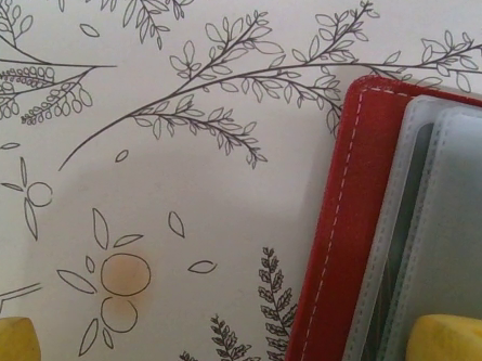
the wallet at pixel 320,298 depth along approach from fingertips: 0.8cm
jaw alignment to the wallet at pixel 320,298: right by 1.8cm, up by 0.3cm
